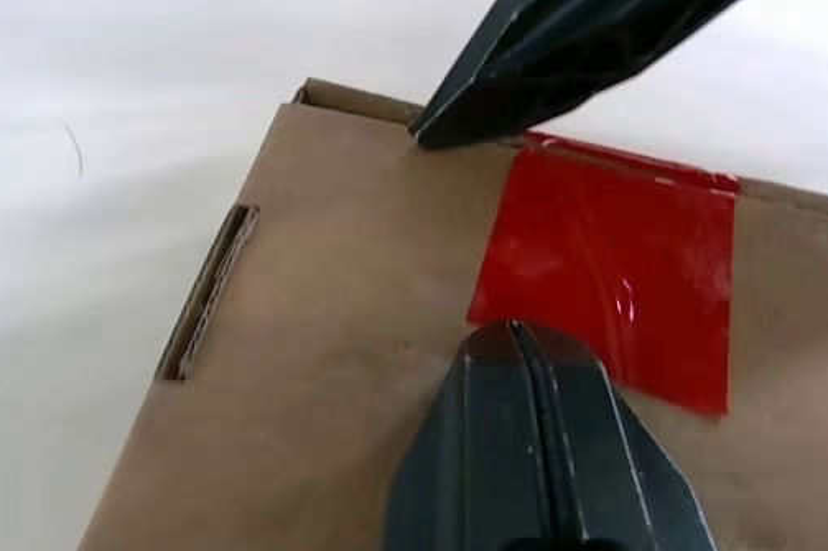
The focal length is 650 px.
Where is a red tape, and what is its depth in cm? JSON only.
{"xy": [621, 260], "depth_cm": 11.2}
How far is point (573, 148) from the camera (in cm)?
12.5
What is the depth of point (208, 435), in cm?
8.8
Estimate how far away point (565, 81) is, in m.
0.113
